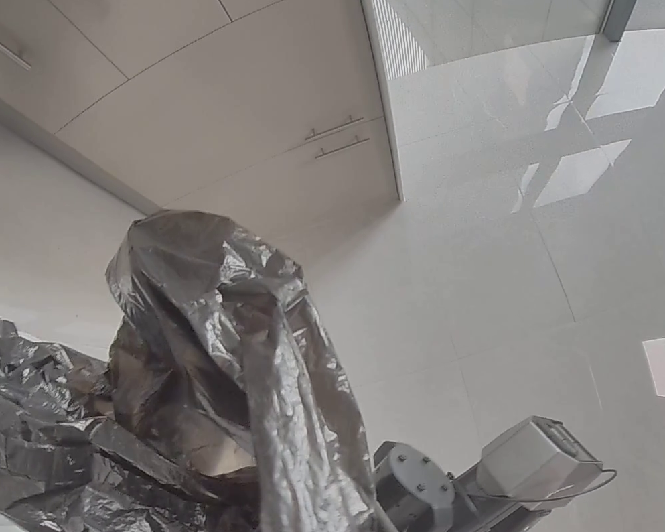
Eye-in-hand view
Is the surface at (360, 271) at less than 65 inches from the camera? Yes.
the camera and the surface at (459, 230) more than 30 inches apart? Yes.
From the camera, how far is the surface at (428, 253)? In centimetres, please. About 112.9 centimetres from the camera.
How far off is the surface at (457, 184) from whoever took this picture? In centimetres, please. 118.1 centimetres from the camera.
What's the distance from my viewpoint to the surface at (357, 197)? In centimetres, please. Somewhere near 116.0 centimetres.
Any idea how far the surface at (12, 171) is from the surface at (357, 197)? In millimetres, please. Somewhere around 974 millimetres.
